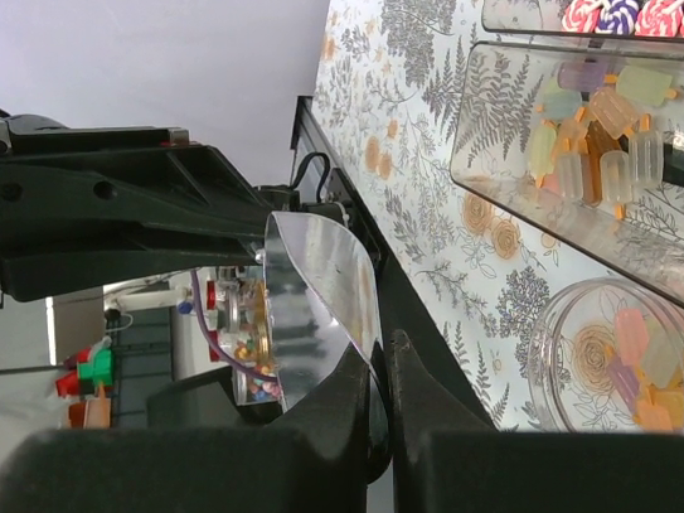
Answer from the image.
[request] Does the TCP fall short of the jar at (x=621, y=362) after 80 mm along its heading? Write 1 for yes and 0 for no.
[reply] 0
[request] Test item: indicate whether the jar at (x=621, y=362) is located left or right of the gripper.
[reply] Right.
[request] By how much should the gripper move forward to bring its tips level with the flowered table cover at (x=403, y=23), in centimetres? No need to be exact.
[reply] Still 41 cm.
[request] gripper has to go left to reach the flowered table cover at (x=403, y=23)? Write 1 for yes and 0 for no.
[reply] 0
